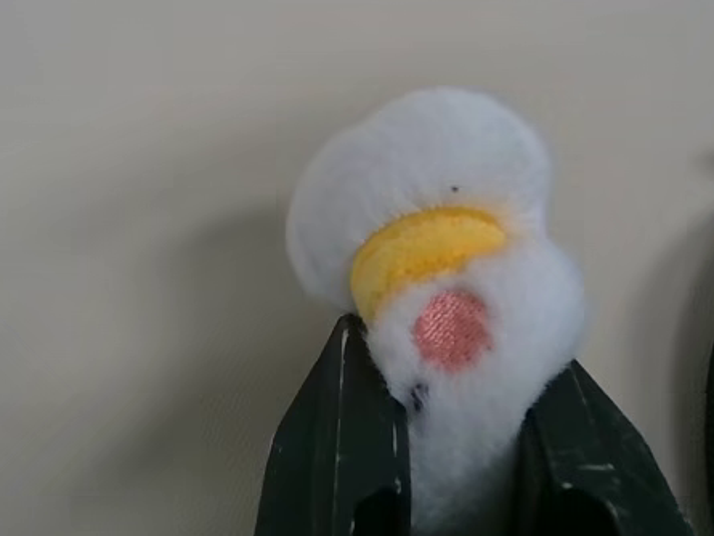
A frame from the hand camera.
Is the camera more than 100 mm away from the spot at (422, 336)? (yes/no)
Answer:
No.
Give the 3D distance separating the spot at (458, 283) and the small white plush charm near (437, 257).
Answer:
4 mm.
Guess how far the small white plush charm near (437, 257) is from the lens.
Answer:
71 mm.
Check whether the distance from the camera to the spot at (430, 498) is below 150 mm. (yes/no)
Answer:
Yes.
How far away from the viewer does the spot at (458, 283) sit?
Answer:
68 mm.
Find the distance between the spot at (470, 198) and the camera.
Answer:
76 mm.
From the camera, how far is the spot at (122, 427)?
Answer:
112 mm.
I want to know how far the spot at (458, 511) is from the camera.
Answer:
66 mm.
